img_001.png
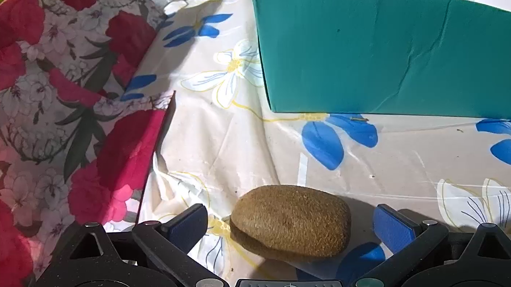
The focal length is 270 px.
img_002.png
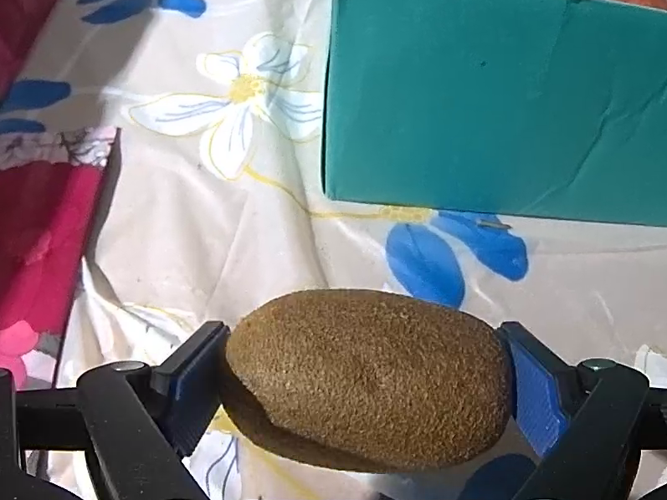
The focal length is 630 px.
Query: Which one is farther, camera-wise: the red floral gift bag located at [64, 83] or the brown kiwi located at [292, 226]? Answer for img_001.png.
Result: The red floral gift bag is more distant.
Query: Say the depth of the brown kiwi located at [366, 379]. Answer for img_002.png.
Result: Estimated at 11.8 cm.
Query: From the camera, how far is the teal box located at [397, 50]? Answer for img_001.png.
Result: Somewhere near 17.0 cm.
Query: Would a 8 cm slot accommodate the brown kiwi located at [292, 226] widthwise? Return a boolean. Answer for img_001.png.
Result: True
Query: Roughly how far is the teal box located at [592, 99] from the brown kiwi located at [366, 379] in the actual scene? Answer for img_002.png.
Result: About 15.2 cm.
